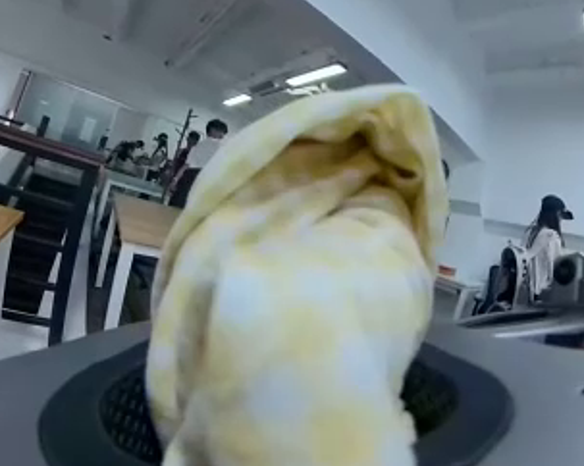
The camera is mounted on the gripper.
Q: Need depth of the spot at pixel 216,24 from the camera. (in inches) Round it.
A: about 136 in
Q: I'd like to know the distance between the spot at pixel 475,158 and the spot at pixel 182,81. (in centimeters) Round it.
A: about 601 cm
